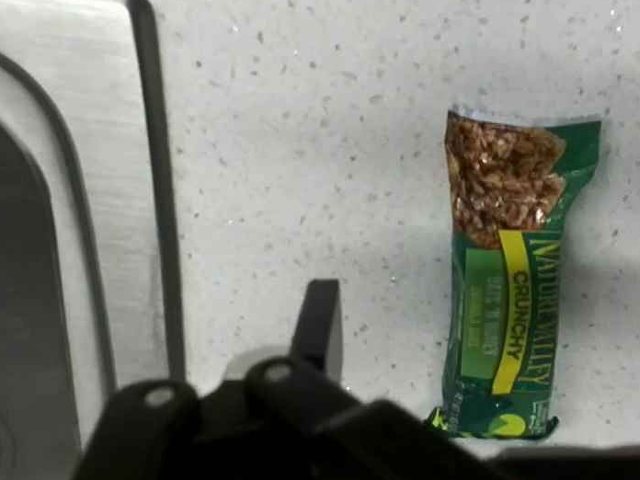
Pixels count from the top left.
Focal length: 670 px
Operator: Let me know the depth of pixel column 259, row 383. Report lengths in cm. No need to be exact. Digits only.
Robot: 11
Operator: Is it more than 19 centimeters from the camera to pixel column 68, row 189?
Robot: yes
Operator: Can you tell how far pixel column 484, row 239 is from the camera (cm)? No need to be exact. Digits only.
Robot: 23
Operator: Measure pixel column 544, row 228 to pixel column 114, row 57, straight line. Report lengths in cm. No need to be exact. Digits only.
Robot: 16
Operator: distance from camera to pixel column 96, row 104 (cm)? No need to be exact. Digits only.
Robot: 25
